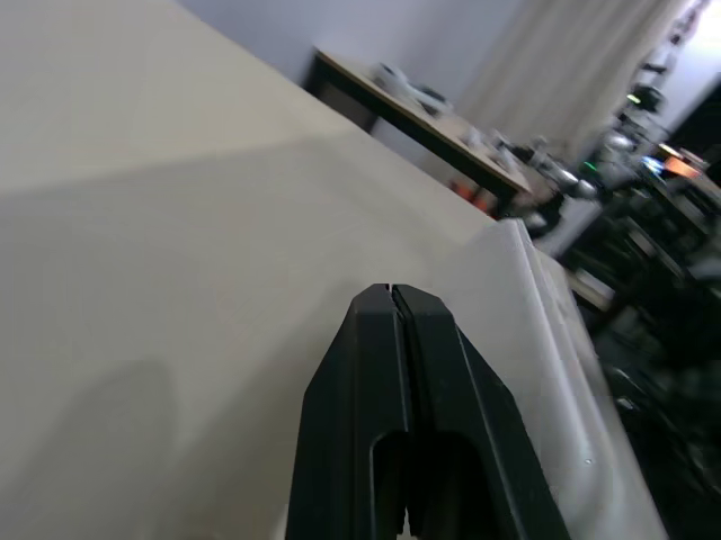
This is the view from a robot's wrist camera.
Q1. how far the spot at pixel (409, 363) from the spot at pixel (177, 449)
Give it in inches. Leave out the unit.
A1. 4.8

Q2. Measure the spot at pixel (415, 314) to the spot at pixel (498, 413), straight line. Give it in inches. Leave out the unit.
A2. 0.8

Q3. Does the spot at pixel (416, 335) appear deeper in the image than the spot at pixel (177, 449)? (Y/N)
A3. N.

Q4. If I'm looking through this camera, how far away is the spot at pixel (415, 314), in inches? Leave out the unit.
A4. 3.0

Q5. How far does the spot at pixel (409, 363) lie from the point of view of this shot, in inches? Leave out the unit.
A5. 2.7

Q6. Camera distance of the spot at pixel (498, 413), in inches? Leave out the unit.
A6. 2.5

